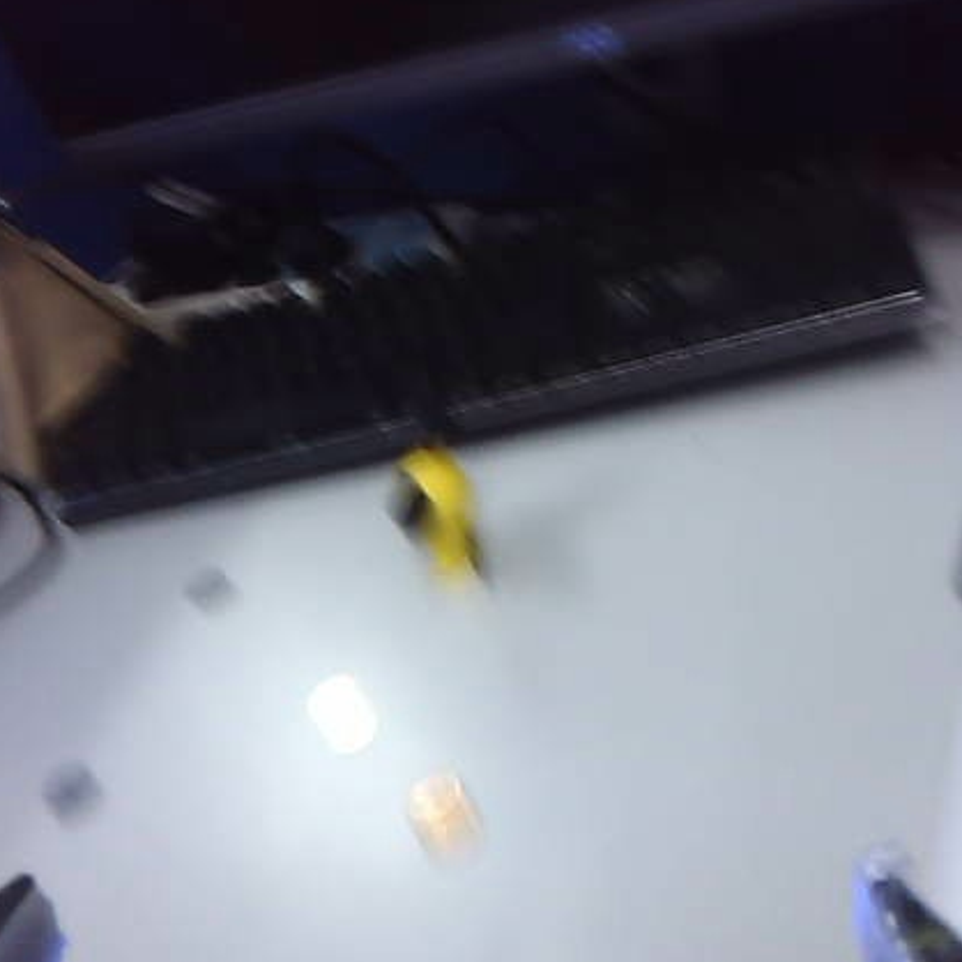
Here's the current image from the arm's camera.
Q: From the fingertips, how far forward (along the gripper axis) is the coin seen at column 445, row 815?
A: about 6.4 in
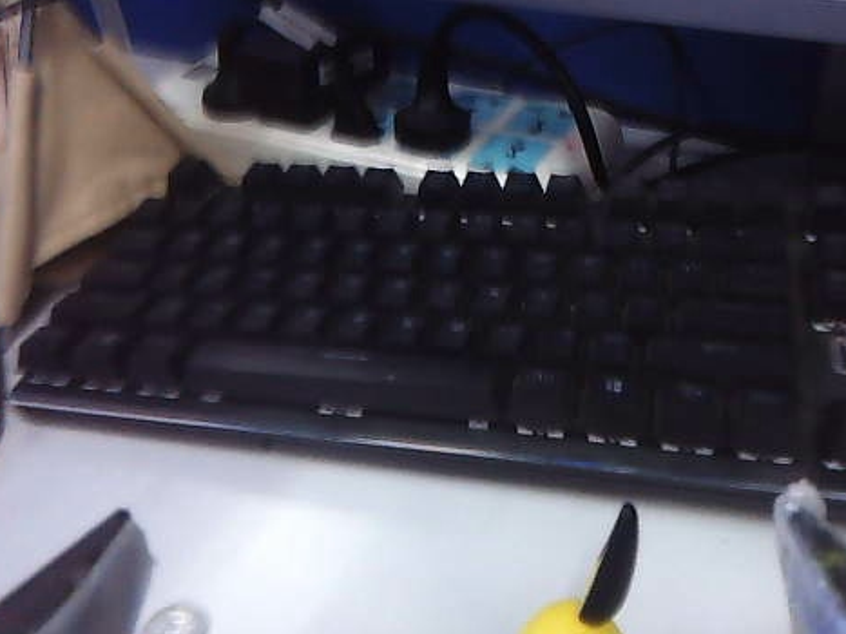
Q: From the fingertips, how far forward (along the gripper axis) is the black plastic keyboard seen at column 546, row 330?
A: about 6.1 in
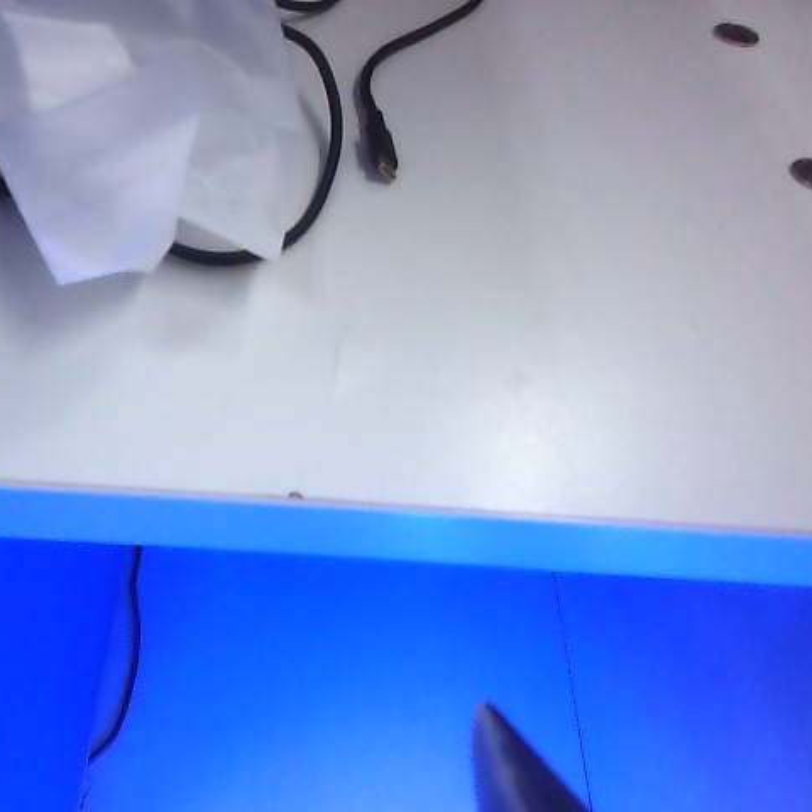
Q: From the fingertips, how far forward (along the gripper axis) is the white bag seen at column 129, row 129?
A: about 6.0 in
